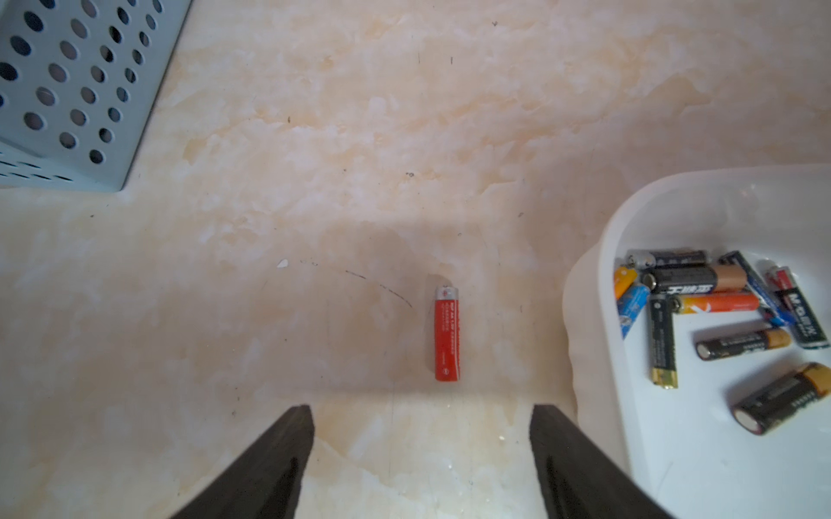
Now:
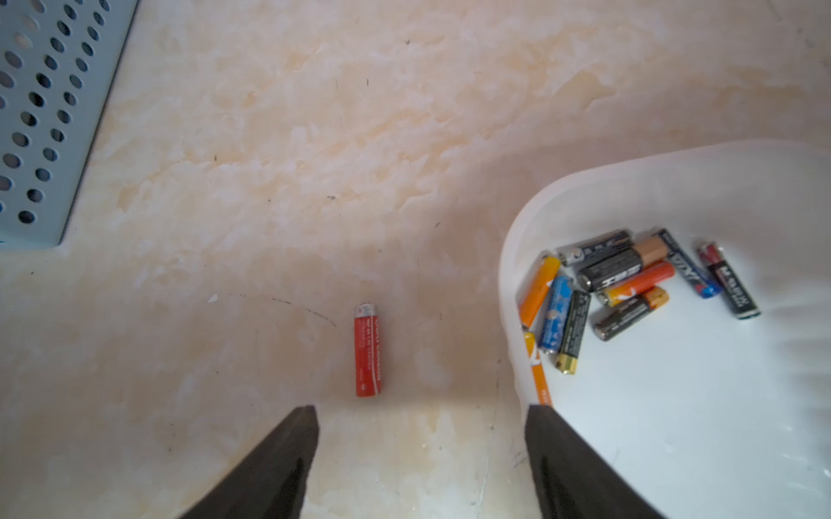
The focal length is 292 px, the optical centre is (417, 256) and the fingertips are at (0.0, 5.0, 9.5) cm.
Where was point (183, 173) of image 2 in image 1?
[254, 131]
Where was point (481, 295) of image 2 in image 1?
[564, 291]
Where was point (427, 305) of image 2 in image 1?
[508, 296]
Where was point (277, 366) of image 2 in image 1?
[349, 340]
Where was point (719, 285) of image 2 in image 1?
[787, 312]
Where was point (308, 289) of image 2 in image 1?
[384, 266]
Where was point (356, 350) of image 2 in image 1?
[437, 332]
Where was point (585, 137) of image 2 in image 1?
[677, 142]
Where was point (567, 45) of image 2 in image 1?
[662, 46]
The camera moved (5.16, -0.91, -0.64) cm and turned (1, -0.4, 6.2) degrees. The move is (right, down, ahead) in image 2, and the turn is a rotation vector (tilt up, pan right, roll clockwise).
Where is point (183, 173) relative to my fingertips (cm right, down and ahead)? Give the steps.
Match in image 1: (254, 131)
Lens distortion: small
With the camera's turn undone = (254, 131) rotated by (-1, 0.4, -6.2) degrees = (246, 155)
Disparity in x = 246 − 183 = 63 px
Pixels from centre = 246 − 417 = -171 px
Depth = (focal length × move right − pixels from centre × move ahead) / disparity = (292 × 5.16 − (-171) × (-0.64)) / 63 = (1506.72 − 109.44) / 63 = 1397.28 / 63 = 22.2 cm
Right of the camera ≈ -17.9 cm
Down from the camera ≈ -5.9 cm
Offset = (right, down, depth) − fingertips = (-17.9, -5.9, 22.2) − (0.0, 5.0, 9.5) = (-17.9, -10.9, 12.7) cm
Would the fingertips close on that exact spot? no
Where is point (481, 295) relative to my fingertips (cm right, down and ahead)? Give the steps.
Match in image 1: (564, 291)
Lens distortion: small
With the camera's turn undone = (564, 291) rotated by (-1, 0.4, -6.2) degrees = (570, 280)
Disparity in x = 570 − 481 = 89 px
Pixels from centre = 570 − 417 = 153 px
Depth = (focal length × move right − pixels from centre × move ahead) / disparity = (292 × 5.16 − 153 × (-0.64)) / 89 = (1506.72 − (-97.92)) / 89 = 1604.64 / 89 = 18.0 cm
Right of the camera = (x − centre x) × depth / focal length = (481 − 417) × 18.0 / 292 = 3.9 cm
Down from the camera = (y − centre y) × depth / focal length = (295 − 256) × 18.0 / 292 = 2.4 cm
Offset = (right, down, depth) − fingertips = (3.9, 2.4, 18.0) − (0.0, 5.0, 9.5) = (3.9, -2.6, 8.5) cm
Would the fingertips close on that exact spot? no
